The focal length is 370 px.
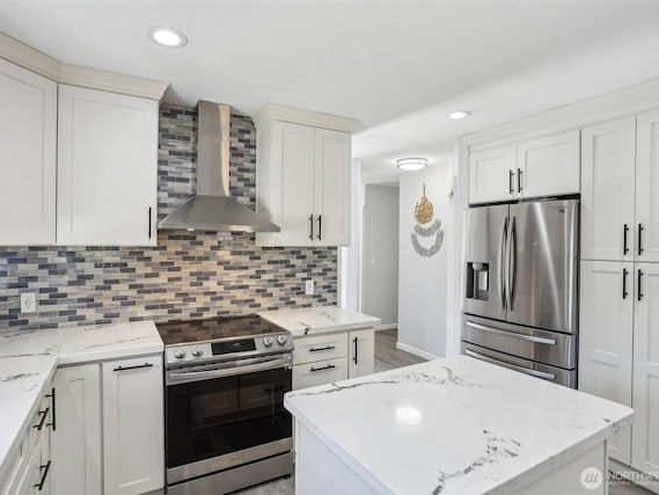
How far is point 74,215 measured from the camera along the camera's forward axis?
6.69 ft

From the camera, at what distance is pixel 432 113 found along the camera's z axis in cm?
276

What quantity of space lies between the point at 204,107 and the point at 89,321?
1.59 m

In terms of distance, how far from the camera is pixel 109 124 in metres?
2.13

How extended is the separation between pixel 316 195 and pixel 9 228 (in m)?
1.84

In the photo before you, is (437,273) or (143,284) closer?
(143,284)

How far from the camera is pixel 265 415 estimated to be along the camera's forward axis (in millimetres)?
2235

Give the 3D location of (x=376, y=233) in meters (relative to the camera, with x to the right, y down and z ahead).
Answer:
(0.76, -0.23, 6.08)

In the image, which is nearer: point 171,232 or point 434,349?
point 171,232

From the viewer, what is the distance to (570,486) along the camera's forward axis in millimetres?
1115

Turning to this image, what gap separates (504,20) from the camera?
1.62 metres

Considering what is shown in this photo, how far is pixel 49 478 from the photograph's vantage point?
5.45ft

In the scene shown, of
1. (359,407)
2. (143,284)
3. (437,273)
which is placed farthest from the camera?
(437,273)

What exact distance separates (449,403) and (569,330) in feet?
5.71

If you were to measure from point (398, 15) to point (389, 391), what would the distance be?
1510mm

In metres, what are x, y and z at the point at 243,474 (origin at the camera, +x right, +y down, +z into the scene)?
(-0.51, 1.33, 2.17)

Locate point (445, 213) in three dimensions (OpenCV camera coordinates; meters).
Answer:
(1.37, -0.40, 4.50)

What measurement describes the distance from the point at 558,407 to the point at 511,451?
41cm

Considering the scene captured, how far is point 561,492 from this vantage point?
1.09 metres

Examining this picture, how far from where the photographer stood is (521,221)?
9.09 feet

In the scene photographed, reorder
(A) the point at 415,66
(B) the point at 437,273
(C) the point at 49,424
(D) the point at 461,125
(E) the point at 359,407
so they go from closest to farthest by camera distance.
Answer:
(E) the point at 359,407
(C) the point at 49,424
(A) the point at 415,66
(D) the point at 461,125
(B) the point at 437,273

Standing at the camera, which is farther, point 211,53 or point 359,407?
point 211,53

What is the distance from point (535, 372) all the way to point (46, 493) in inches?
115
